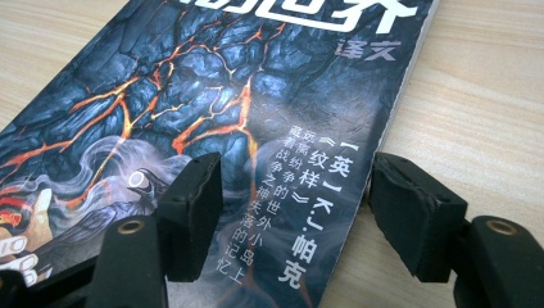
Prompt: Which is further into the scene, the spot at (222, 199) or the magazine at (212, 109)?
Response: The magazine at (212, 109)

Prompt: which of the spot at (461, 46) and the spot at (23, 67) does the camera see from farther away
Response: The spot at (23, 67)

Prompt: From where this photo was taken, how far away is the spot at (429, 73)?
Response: 0.131 meters

